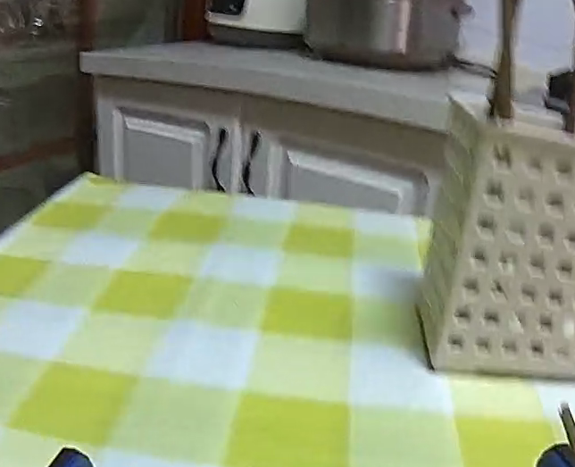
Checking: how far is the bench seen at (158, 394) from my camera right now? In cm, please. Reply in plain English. The bench seen at (158, 394) appears at a camera distance of 27.4 centimetres.
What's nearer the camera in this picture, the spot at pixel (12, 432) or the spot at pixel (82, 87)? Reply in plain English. In this photo, of the spot at pixel (12, 432) and the spot at pixel (82, 87), the one closer to the camera is the spot at pixel (12, 432).
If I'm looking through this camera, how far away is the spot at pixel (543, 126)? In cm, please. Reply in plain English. The depth of the spot at pixel (543, 126) is 31.4 centimetres.
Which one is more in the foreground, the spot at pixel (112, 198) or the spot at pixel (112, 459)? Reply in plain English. In the depth comparison of the spot at pixel (112, 198) and the spot at pixel (112, 459), the closer one is the spot at pixel (112, 459).
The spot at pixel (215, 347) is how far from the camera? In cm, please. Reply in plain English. Judging by eye, the spot at pixel (215, 347) is 31.6 centimetres from the camera.
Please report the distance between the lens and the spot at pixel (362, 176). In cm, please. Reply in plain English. From the viewpoint of this photo, the spot at pixel (362, 176) is 79.1 centimetres away.
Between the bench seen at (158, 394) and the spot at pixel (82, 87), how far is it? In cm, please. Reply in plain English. The actual distance between the spot at pixel (82, 87) and the bench seen at (158, 394) is close to 115.4 centimetres.
